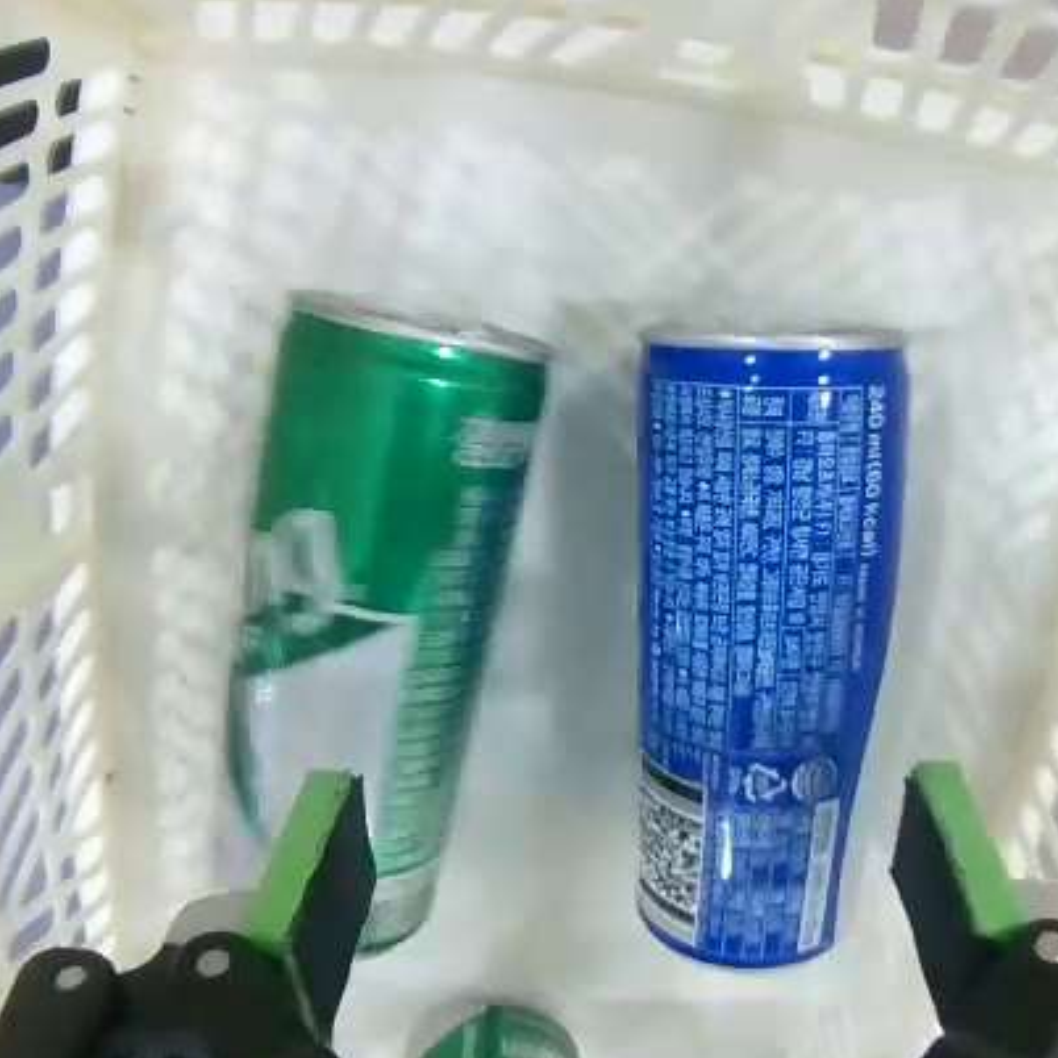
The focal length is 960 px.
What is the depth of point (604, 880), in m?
0.235
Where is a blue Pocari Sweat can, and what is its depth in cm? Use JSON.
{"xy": [772, 435], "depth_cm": 15.2}
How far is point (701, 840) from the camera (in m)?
0.170
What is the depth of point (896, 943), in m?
0.244
